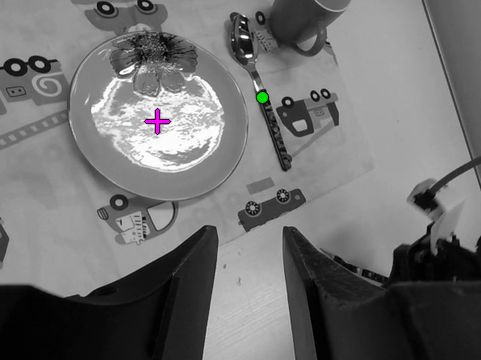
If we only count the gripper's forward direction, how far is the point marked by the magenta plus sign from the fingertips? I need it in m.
0.22 metres.

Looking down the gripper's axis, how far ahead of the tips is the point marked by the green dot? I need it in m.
0.30 metres.

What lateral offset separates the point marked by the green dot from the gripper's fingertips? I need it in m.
0.01 metres to the right.

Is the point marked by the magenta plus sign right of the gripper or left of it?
Left.

